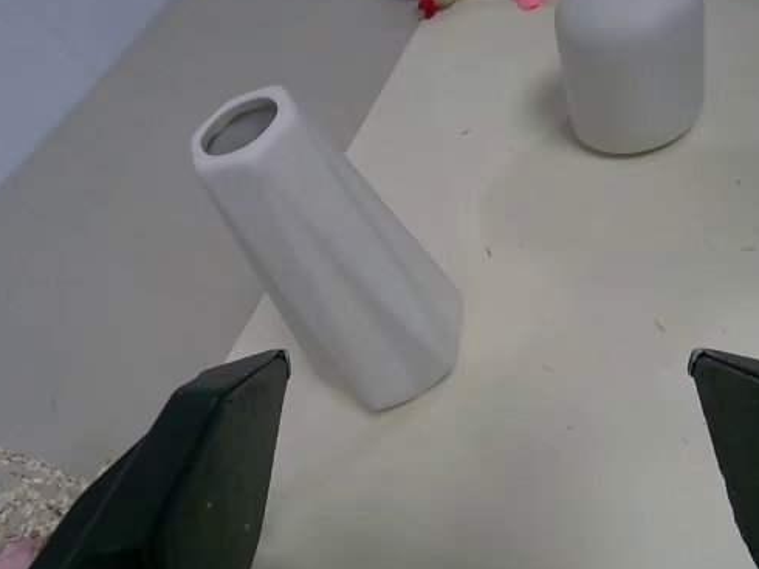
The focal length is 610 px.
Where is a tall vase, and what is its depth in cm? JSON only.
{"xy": [333, 256], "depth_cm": 23.5}
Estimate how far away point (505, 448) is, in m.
0.268
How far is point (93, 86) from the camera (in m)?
0.658
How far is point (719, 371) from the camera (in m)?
0.093
